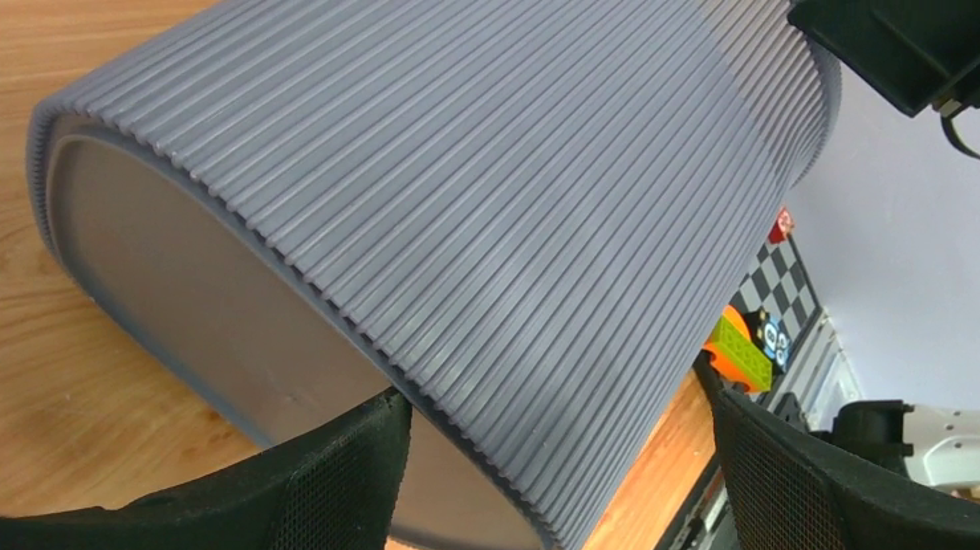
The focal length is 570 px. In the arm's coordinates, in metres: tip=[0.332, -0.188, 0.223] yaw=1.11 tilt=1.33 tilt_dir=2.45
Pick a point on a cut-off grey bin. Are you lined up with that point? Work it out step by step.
Cut-off grey bin: at (434, 198)
Where the gripper would land if lowered vertically: (541, 399)
Error right in the image ~ -0.038 m
Error up in the image ~ 0.047 m
Image right, in the arm's axes = (cos(yaw), sin(yaw)) = (cos(1.11), sin(1.11)) = (0.445, 0.896)
Image up, in the arm's axes = (-sin(yaw), cos(yaw)) = (-0.896, 0.445)
Move = error right * image right + error up * image up = -0.038 * (0.445, 0.896) + 0.047 * (-0.896, 0.445) = (-0.059, -0.013) m
Goal = tip + move = (0.332, -0.188) + (-0.059, -0.013) = (0.273, -0.201) m
Length of the move = sqrt((-0.059)**2 + (-0.013)**2) = 0.060 m
Lined up (within 0.02 m)? 0.060 >= 0.02, so no
